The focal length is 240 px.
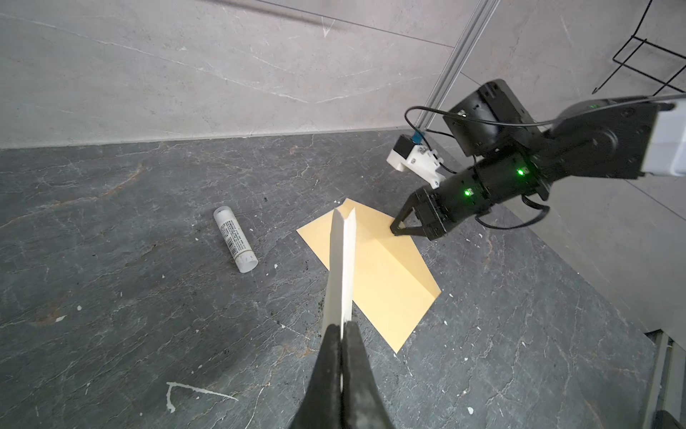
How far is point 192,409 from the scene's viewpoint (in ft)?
0.744

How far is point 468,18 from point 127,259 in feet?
2.907

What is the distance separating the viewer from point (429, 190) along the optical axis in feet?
1.063

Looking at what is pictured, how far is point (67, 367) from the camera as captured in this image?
22.1 cm

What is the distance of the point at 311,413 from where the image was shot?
6.1cm

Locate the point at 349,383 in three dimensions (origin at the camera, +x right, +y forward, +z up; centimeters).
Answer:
(0.2, 6.9, -4.8)

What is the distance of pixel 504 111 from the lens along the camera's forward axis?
10.18 inches

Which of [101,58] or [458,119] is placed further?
[101,58]

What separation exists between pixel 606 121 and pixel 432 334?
29.6 centimetres

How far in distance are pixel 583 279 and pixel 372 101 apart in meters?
0.637

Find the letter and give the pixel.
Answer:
(341, 267)

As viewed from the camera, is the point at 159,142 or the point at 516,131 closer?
the point at 516,131

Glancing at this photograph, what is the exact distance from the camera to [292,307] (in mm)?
313

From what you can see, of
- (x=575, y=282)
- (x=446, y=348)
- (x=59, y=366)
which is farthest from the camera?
(x=575, y=282)

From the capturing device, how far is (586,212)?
1.841ft

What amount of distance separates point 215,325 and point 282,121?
1.401 feet

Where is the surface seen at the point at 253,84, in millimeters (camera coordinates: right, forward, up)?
(-179, 478, 221)

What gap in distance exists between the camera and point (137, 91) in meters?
0.392
